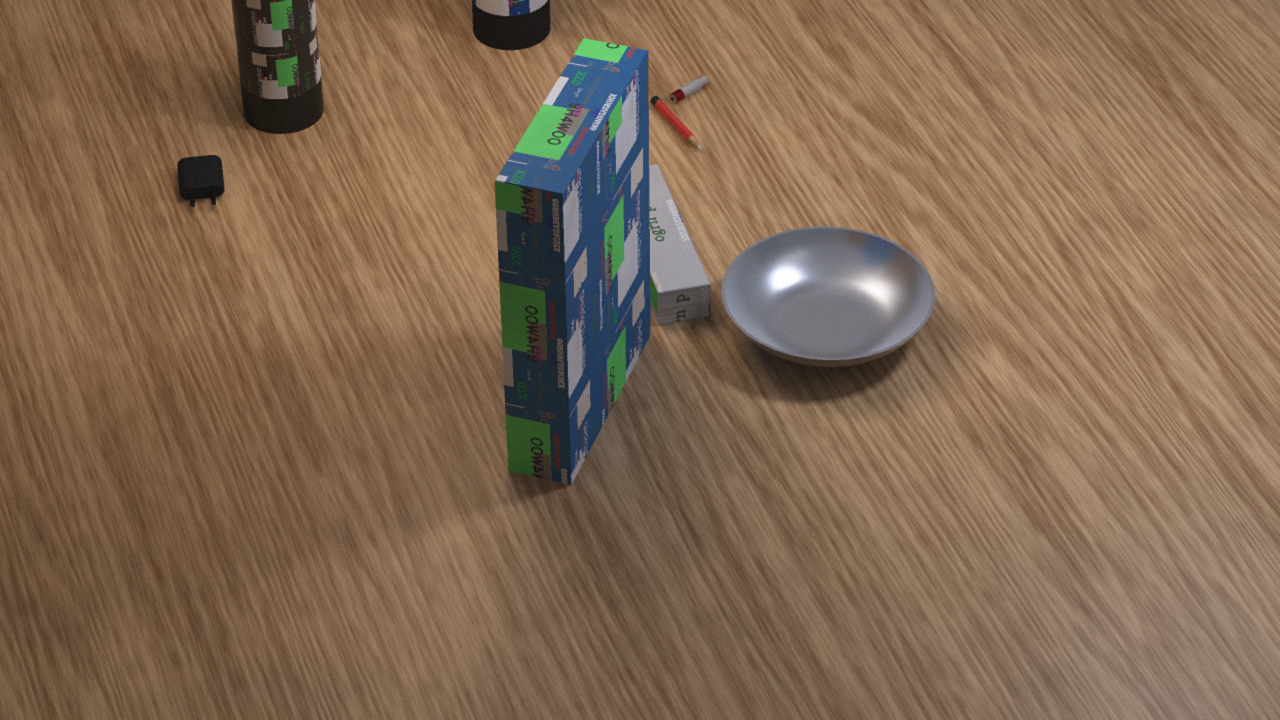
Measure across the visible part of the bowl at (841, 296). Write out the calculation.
Real size ≈ 18.2 cm
Edge pixels: (722, 296), (934, 296)
Size in pixels = 934 - 722 = 212 px
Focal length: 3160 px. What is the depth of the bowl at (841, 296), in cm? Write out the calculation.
Distance = focal length × real size / size in pixels = 3160 × 18.2 / 212 = 271.3 cm
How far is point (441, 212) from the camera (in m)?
2.868
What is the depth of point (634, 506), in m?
2.565
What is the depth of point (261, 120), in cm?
295.8
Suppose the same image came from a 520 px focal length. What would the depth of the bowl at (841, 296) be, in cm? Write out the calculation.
Distance = focal length × real size / size in pixels = 520 × 18.2 / 212 = 44.6 cm
